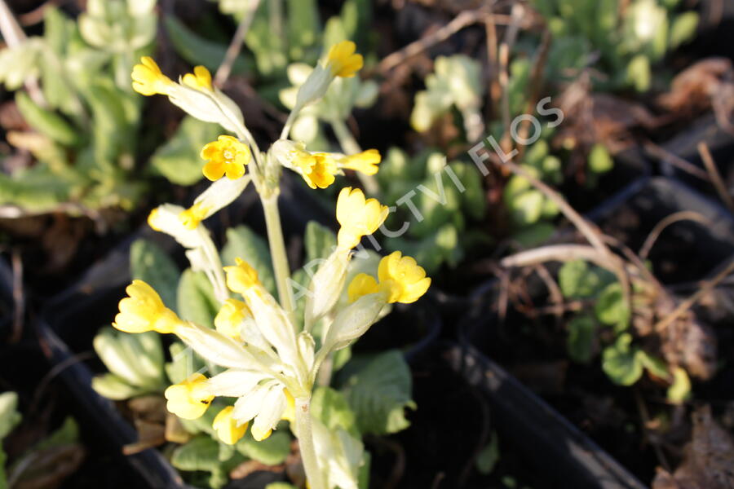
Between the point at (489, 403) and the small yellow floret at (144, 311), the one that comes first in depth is the small yellow floret at (144, 311).
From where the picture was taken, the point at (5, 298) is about 39.0 cm away.
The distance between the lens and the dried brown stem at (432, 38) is 41.2 cm.
